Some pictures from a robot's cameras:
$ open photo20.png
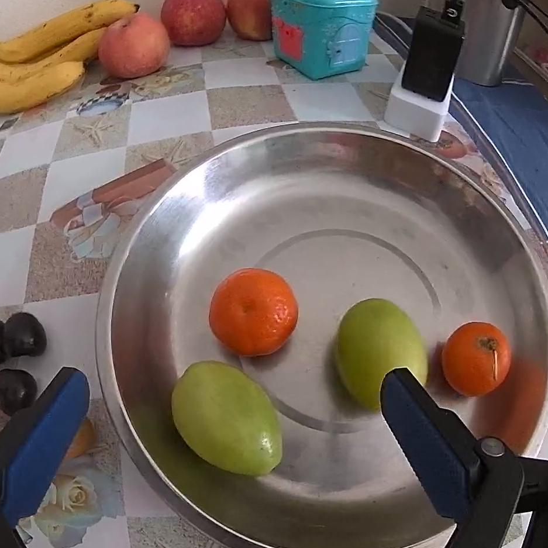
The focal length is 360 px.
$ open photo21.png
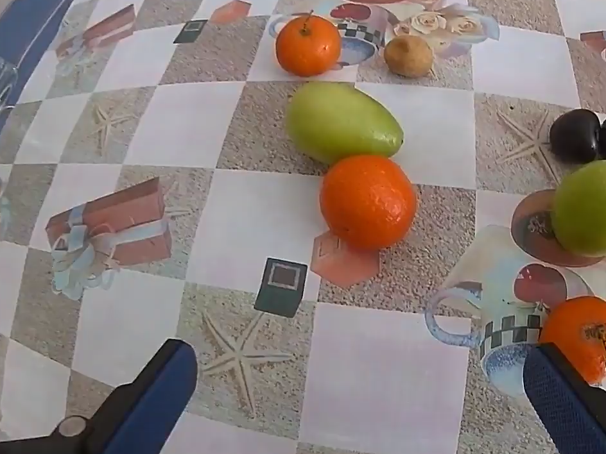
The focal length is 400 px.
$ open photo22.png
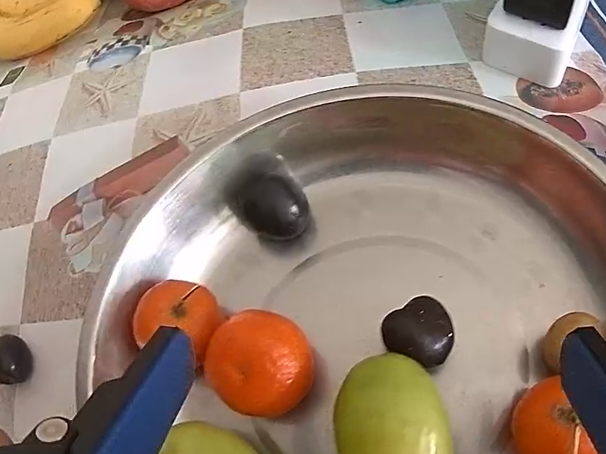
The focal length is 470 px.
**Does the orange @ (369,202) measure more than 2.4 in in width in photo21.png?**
no

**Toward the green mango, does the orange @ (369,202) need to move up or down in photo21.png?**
up

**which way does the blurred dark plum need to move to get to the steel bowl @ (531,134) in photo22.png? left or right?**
right

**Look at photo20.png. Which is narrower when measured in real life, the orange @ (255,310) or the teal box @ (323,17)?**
the orange

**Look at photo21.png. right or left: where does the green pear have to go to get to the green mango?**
left

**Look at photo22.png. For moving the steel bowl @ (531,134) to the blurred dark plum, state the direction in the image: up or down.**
down

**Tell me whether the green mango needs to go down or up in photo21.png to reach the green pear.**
down

